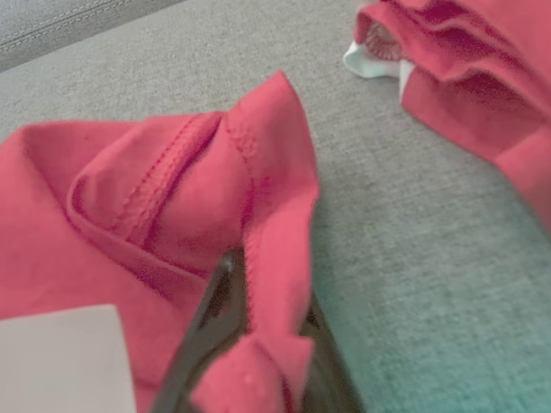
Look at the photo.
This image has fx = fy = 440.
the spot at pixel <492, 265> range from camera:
9.3 centimetres
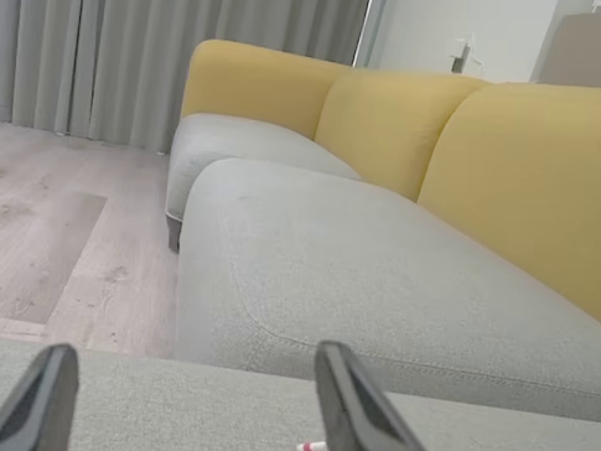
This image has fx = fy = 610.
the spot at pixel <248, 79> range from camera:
280.2 centimetres
